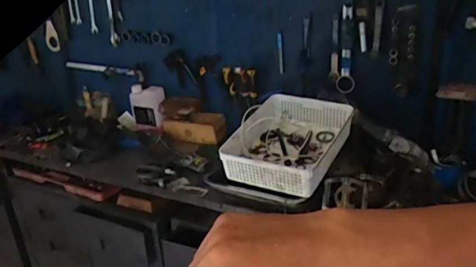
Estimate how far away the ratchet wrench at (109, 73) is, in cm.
178.7
